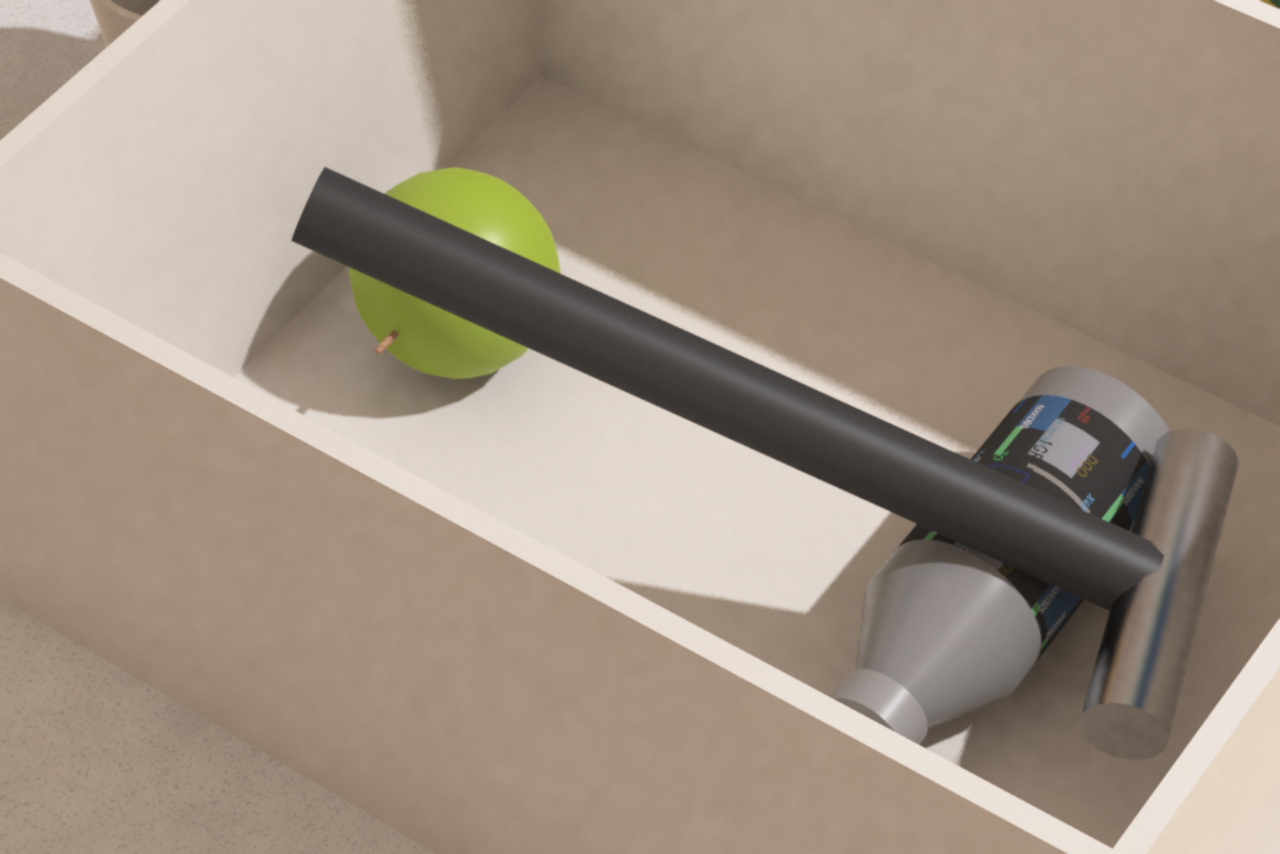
The range from the camera to the point at column 10, row 511 is 1100 mm.
Seen from the camera, the bottle @ column 976, row 605 lies at a depth of 1069 mm.
The estimated depth of the point at column 512, row 462 from the camera is 1177 mm.
The actual distance between the hammer @ column 839, row 446 and the bottle @ column 976, row 605 is close to 64 mm.
As the crow flies, the point at column 10, row 511 to the point at column 512, row 462 is 171 mm.
The vector from the point at column 72, row 569 to the point at column 37, row 629 has a length of 46 mm.
A straight line from the point at column 907, row 130 to the point at column 1277, row 178 would be 142 mm long.
